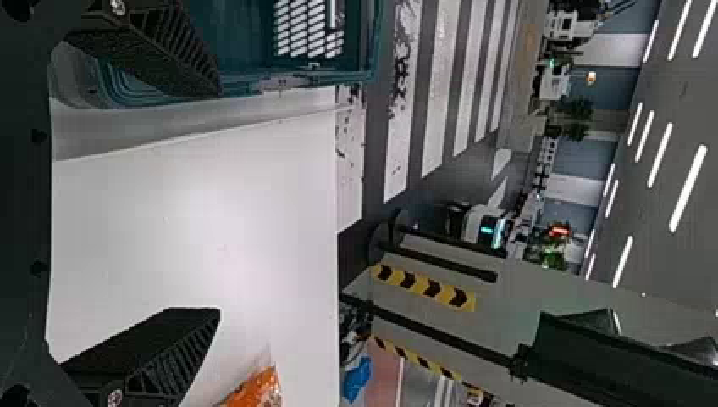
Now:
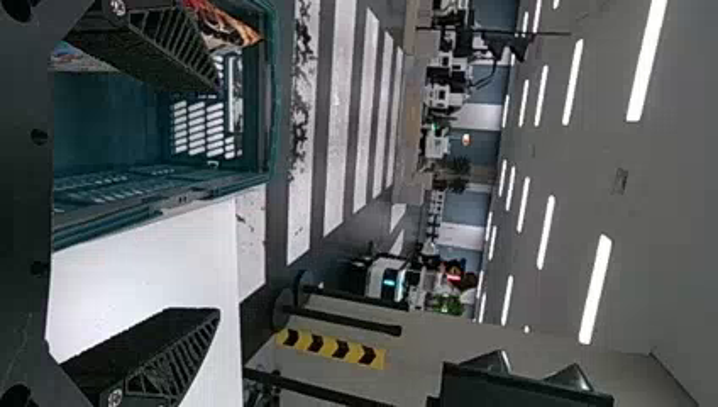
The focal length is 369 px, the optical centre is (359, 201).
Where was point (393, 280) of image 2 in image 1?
[491, 228]
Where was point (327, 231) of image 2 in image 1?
[425, 173]
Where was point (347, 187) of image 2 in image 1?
[449, 128]
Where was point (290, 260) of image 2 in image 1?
[387, 198]
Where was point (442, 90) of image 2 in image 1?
[568, 18]
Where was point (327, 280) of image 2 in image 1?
[422, 221]
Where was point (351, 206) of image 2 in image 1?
[451, 148]
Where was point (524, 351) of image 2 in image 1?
[638, 314]
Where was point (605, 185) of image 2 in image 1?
out of view
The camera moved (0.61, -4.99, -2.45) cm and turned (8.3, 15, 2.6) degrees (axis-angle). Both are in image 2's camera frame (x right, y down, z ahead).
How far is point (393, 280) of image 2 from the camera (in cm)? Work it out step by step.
Match in image 1: (491, 228)
Lens distortion: small
With the camera's turn undone = (491, 228) rotated by (-8.3, -15, -2.6) degrees = (393, 276)
Shift in y = 276 − 280 = -4 px, too small to triangulate
Estimated depth ≈ 420.4 cm
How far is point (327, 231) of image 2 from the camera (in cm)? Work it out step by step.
Match in image 1: (425, 173)
Lens distortion: small
With the camera's turn undone = (425, 173) rotated by (-8.3, -15, -2.6) degrees = (327, 226)
Shift in y = 226 − 231 = -5 px, too small to triangulate
Estimated depth ≈ 349.1 cm
